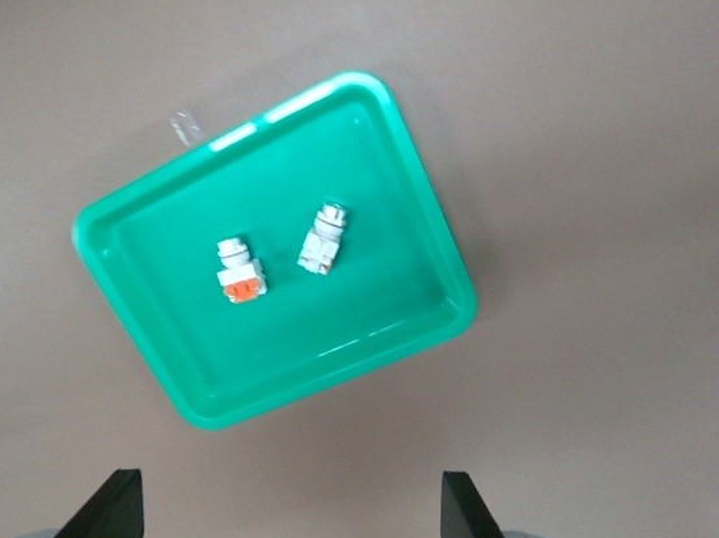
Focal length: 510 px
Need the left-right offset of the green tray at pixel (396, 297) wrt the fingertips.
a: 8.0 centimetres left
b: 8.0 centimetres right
b
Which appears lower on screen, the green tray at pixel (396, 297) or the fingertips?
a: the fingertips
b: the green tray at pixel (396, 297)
a
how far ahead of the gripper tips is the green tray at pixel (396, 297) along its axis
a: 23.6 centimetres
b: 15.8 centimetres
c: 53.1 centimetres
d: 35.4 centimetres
d
